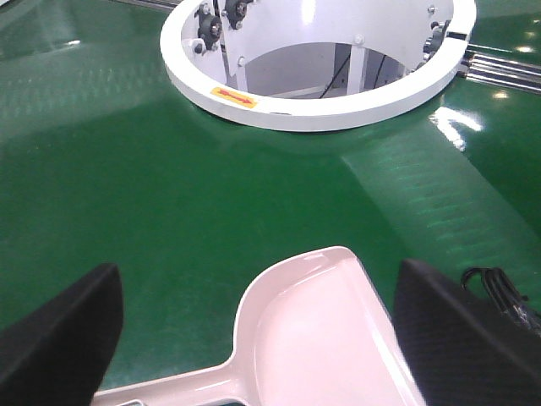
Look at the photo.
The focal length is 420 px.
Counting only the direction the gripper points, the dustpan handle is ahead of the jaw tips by 16.2 cm.
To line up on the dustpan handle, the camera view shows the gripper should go down.
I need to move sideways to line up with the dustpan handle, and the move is 4.0 cm left.
